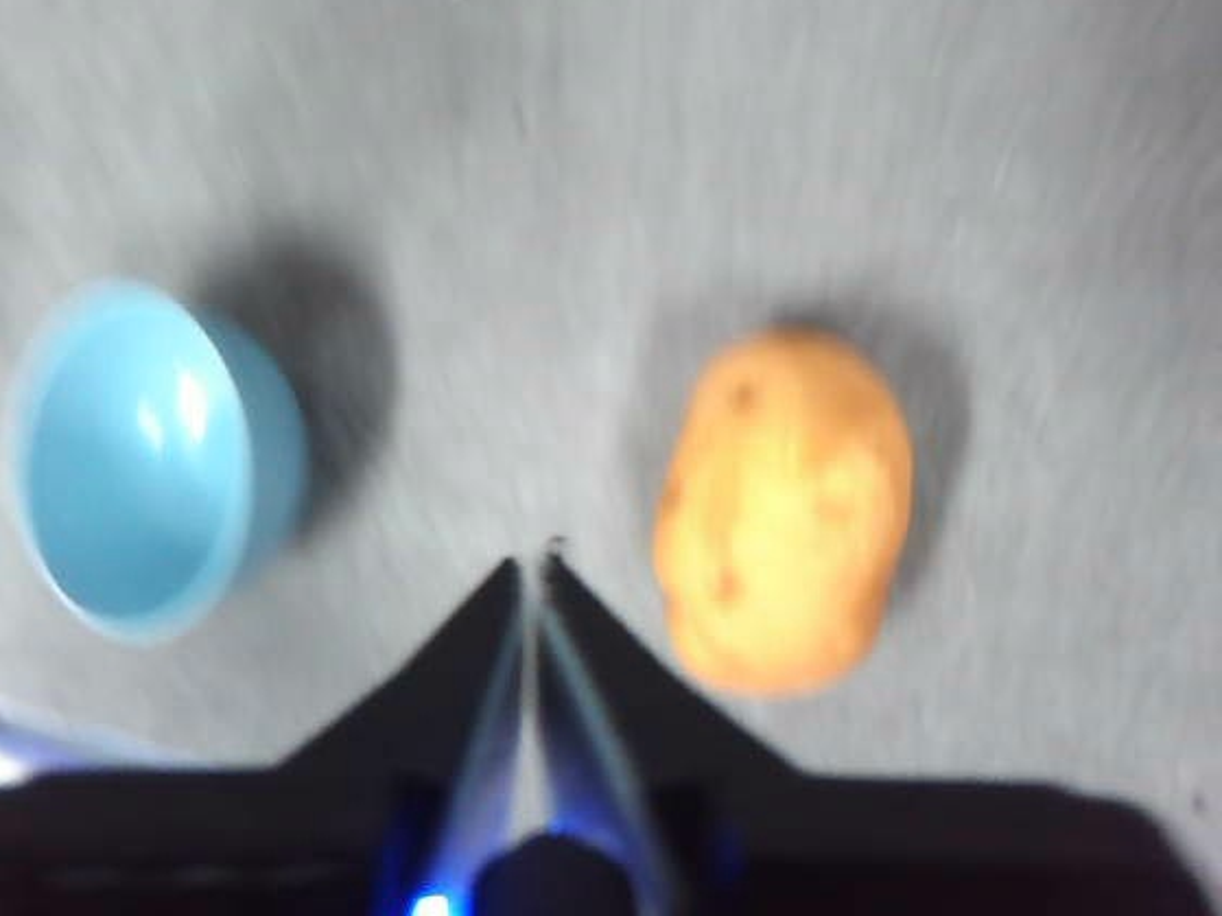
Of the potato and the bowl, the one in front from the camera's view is the potato.
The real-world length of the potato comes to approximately 10 cm.
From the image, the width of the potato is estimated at 6 cm.
